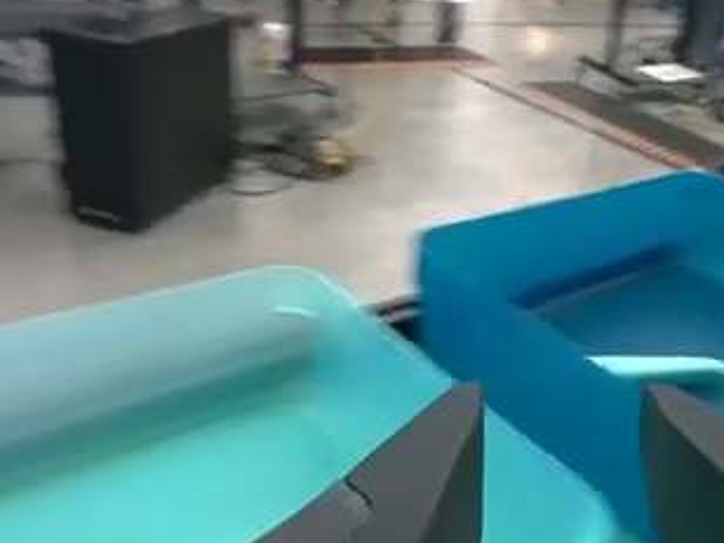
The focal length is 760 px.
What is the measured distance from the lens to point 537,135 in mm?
3568

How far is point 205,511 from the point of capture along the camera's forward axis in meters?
0.307

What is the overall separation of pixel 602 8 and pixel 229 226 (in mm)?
4455

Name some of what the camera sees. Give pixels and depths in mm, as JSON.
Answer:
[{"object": "turquoise bin", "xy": [66, 440], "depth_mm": 326}]

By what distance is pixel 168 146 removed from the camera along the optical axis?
243.7 centimetres

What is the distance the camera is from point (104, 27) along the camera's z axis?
2.269 meters

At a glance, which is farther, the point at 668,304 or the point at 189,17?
the point at 189,17

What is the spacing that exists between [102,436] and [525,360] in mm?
177

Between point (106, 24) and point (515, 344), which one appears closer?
point (515, 344)

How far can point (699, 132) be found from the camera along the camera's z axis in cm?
378.1

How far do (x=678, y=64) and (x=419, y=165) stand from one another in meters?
2.352

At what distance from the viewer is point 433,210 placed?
2.744 metres

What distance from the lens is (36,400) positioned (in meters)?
0.320

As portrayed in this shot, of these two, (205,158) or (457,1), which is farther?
(457,1)

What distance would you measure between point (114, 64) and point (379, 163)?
3.972ft

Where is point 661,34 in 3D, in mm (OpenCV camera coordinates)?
(2069, -1653, 5012)

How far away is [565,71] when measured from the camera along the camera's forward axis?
15.296ft

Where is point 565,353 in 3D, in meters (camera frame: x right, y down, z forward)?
(0.080, 0.032, 0.289)
